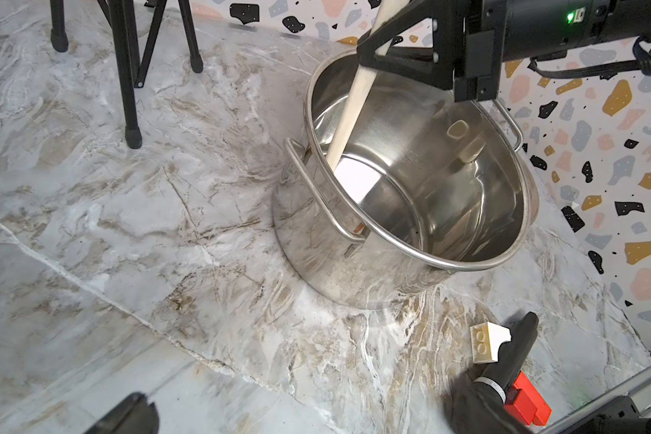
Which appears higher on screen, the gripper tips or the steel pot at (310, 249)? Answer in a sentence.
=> In the photo, the steel pot at (310, 249) appears higher than the gripper tips.
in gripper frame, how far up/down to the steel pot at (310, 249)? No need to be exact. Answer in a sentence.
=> It's 8 cm down in the gripper's frame.
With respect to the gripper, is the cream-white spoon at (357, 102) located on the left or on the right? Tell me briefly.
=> Right.
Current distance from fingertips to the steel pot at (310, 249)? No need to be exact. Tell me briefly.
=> About 24 cm from the steel pot at (310, 249).
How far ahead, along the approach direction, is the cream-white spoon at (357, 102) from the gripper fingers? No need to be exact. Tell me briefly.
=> 25 cm.
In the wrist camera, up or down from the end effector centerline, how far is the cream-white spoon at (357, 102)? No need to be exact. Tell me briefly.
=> Around 6 cm up, I think.
